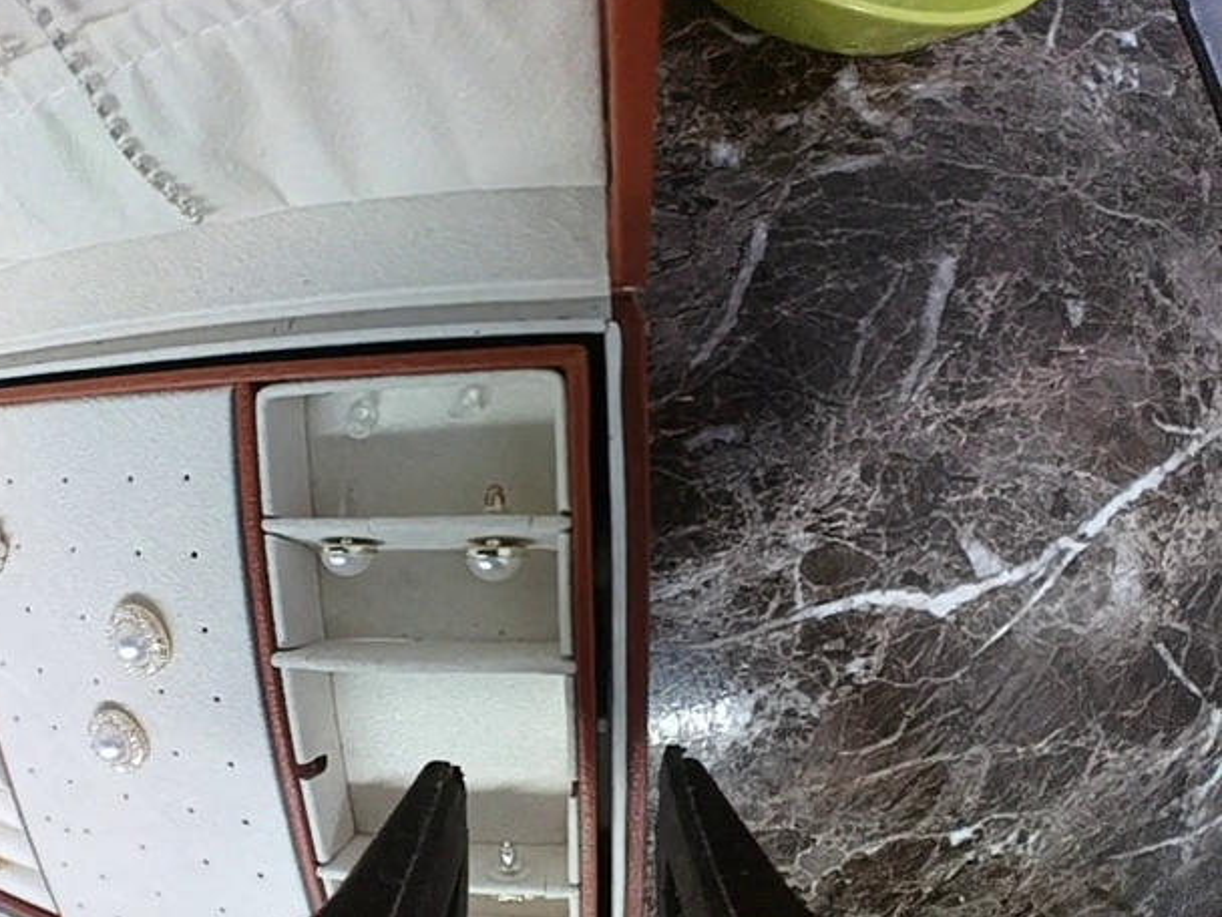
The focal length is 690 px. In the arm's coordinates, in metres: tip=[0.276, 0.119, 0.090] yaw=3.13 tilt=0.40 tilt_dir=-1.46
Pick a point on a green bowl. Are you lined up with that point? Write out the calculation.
Green bowl: at (853, 7)
Going straight down, the gripper lands at: (568, 740)
Error right in the picture: about 0.057 m
Error up in the picture: about 0.135 m
Picture right, in the arm's axes = (cos(yaw), sin(yaw)) = (cos(3.13), sin(3.13)) = (-1.000, 0.012)
Picture up, in the arm's axes = (-sin(yaw), cos(yaw)) = (-0.012, -1.000)
Move = error right * picture right + error up * picture up = 0.057 * (-1.000, 0.012) + 0.135 * (-0.012, -1.000) = (-0.059, -0.134) m
Target = tip + move = (0.276, 0.119) + (-0.059, -0.134) = (0.217, -0.015) m
Distance to move = sqrt((-0.059)^2 + (-0.134)^2) = 0.146 m
Lined up (within 0.02 m)? 0.146 >= 0.02, so no
